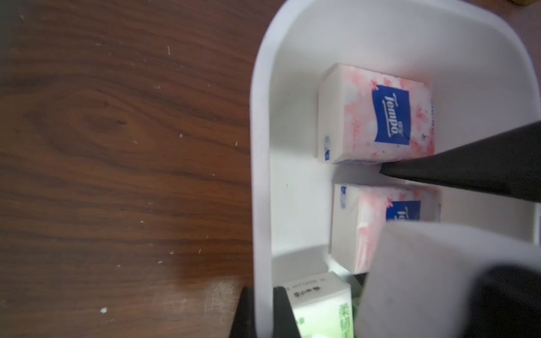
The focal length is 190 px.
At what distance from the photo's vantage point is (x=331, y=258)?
136 millimetres

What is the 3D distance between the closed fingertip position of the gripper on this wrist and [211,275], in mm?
46

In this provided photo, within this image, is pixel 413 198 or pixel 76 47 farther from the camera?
pixel 413 198

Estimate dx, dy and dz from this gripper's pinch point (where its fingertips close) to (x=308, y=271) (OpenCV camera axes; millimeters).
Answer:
(26, 6, 37)

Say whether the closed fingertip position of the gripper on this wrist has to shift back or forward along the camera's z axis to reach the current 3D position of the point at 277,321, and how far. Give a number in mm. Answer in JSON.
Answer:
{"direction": "back", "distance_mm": 26}

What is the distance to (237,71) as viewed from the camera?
121mm

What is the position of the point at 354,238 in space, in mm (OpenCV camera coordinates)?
(52, 32, 118)

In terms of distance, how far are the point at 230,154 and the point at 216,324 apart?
104 mm

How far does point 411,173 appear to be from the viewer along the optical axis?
4.52 inches

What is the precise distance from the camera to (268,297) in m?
0.067

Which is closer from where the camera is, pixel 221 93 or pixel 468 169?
pixel 468 169

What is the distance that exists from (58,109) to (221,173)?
0.086 metres

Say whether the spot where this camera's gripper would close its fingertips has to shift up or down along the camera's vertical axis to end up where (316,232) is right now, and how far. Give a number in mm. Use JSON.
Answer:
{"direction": "up", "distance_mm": 18}

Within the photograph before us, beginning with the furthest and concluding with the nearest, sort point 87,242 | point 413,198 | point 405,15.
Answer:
point 413,198 → point 87,242 → point 405,15

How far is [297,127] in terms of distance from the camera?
0.128m

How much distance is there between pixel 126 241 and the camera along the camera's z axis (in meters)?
0.108

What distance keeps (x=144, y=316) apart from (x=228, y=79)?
0.143 m

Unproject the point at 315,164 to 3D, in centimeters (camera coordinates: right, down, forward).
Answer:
(3.2, -1.2, 13.3)

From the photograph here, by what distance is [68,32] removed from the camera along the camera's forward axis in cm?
9.7

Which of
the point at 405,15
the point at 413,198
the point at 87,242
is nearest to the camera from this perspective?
the point at 405,15

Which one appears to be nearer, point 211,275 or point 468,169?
point 468,169

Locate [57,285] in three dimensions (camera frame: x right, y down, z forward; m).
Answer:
(-0.113, 0.050, 0.100)

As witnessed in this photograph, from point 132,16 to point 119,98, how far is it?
0.141ft

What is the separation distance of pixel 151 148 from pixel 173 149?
0.011 m

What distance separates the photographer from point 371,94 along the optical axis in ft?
0.374

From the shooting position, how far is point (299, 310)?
10.5 cm

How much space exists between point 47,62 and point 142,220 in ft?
0.285
